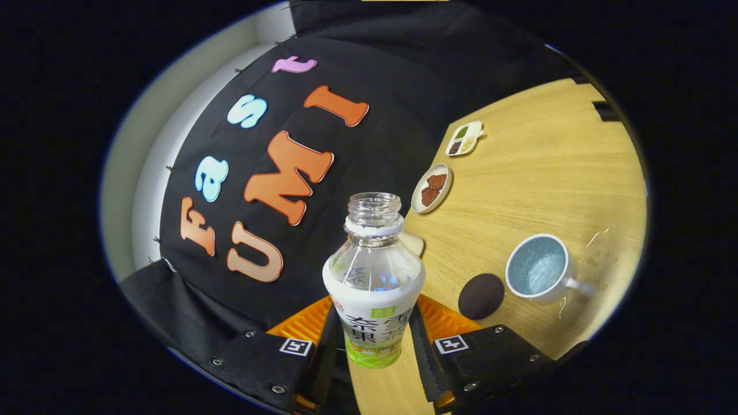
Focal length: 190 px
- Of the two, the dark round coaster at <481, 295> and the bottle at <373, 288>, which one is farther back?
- the dark round coaster
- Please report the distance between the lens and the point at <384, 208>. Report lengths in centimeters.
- approximately 9.1 cm
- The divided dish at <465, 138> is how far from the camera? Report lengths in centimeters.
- approximately 55.9 cm
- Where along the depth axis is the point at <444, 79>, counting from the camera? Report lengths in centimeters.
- approximately 76.2 cm
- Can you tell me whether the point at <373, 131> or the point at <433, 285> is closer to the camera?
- the point at <433, 285>
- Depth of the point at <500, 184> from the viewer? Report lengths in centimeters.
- approximately 35.1 cm
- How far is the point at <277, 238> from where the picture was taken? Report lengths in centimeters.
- approximately 71.2 cm
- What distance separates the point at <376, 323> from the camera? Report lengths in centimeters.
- approximately 9.5 cm
